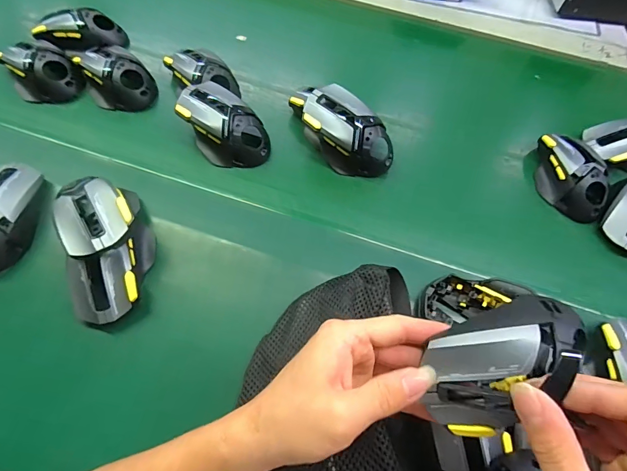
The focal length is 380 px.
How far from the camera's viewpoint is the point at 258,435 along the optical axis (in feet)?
0.732

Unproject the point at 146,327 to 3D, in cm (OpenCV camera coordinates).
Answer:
(-16.2, 8.9, 37.1)

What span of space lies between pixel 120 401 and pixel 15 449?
0.081 m

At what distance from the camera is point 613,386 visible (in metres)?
0.190

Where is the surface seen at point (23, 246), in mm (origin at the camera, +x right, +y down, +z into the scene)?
(-290, 11, 383)

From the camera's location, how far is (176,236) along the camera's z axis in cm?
40.1

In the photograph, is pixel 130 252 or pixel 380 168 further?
pixel 380 168

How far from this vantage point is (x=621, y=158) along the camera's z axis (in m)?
0.451

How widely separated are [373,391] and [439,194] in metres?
0.297

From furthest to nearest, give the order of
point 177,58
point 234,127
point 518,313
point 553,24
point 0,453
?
point 553,24
point 177,58
point 234,127
point 0,453
point 518,313

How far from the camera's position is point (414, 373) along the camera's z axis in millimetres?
231

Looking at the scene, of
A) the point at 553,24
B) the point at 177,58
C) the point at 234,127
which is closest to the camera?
the point at 234,127

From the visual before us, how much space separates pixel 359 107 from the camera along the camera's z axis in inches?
16.72

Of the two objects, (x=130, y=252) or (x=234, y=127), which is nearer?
(x=130, y=252)

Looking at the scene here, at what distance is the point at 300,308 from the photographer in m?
0.349

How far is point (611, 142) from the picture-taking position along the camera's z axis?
0.459 metres

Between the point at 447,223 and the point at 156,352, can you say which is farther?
the point at 447,223

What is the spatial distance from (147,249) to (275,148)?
7.55 inches

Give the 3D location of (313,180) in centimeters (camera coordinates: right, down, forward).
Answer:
(0.0, -6.5, 45.1)

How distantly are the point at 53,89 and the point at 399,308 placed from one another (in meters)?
0.475

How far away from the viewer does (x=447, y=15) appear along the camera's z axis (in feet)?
1.978

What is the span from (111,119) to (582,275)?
587 mm

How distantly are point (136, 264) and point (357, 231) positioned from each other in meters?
0.227
